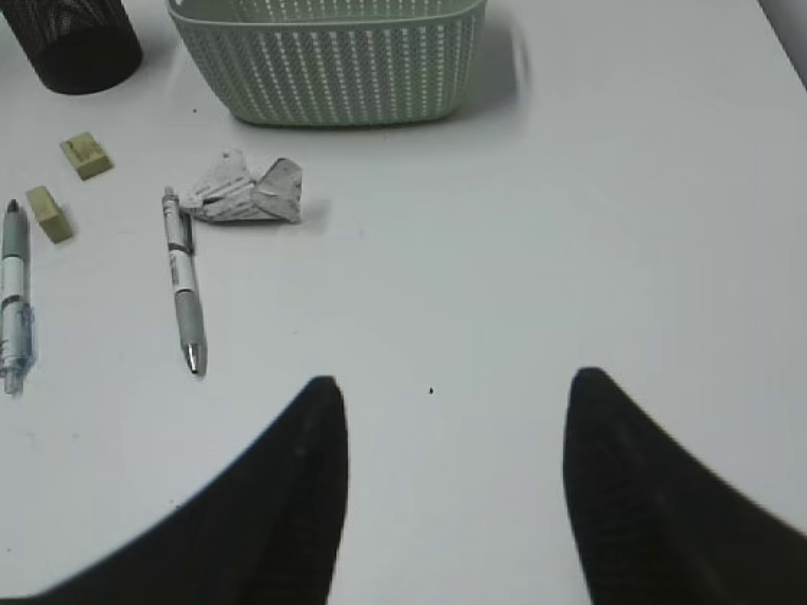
(1) If the wrist rolled 180 degrees so the camera is upside down, would the small olive-tan eraser located at [46, 210] show up to the left or right of the pen located at [178, 227]?
Solution: right
(2) Taking the small olive-tan eraser located at [46, 210] as zero, is the gripper's sideways error toward the camera's left or right?
Solution: right
(3) Which direction in the camera image, left or right, would you advise sending the gripper so it ends up farther from the pen located at [178, 227]?
Solution: right
